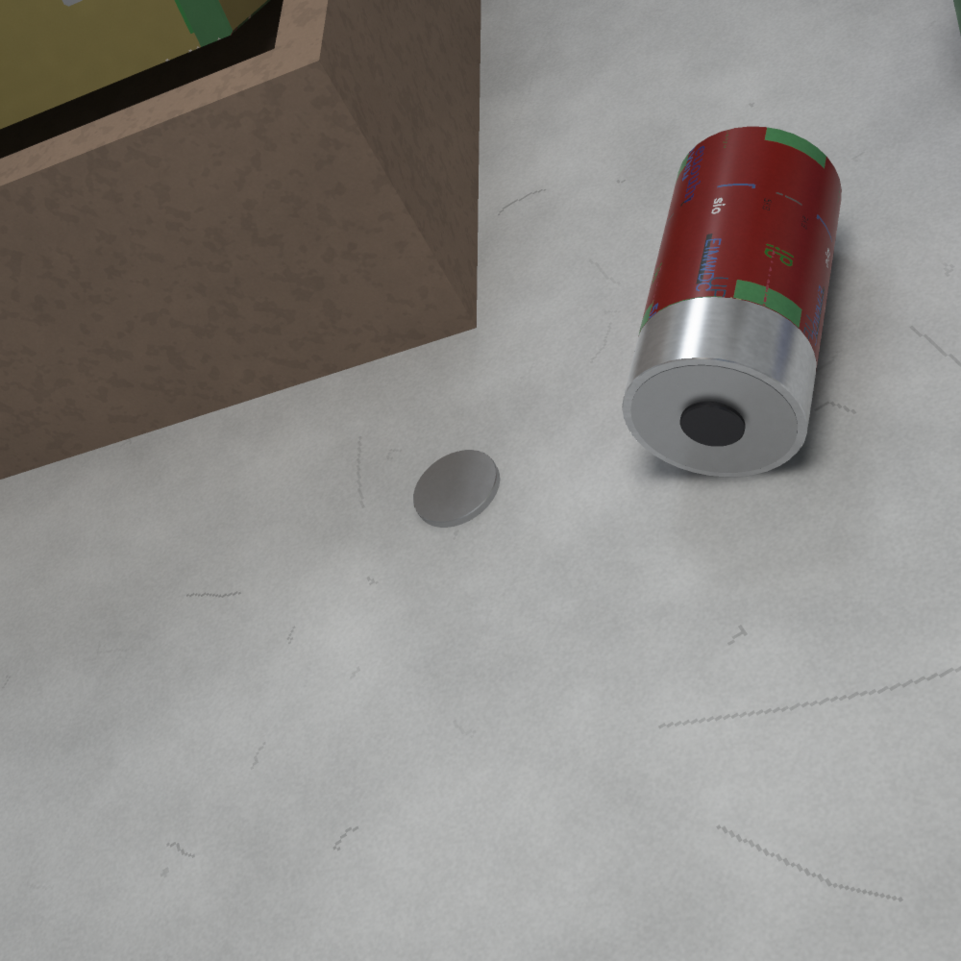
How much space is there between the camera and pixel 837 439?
26.6 cm

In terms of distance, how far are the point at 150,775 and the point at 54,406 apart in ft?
0.350

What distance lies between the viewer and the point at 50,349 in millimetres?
335

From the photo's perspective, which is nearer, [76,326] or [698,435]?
[698,435]

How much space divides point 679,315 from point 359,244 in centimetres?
8.6

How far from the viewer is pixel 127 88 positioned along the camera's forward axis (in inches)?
18.73

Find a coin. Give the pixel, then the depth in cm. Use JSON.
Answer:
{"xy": [456, 488], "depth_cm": 29.6}

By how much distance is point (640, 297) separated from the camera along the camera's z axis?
12.31 inches

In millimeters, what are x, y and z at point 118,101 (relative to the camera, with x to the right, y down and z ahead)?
(-118, -123, 473)

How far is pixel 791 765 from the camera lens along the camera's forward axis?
0.229 meters

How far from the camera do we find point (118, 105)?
1.544ft

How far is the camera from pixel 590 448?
291 millimetres

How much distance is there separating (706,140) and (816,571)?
0.296ft

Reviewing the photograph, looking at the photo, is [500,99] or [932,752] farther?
[500,99]

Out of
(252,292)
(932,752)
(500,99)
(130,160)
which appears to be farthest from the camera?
(500,99)

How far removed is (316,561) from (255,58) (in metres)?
0.103

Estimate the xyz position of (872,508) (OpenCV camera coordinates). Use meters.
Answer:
(0.068, 0.005, 0.253)

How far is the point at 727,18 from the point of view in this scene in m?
0.365
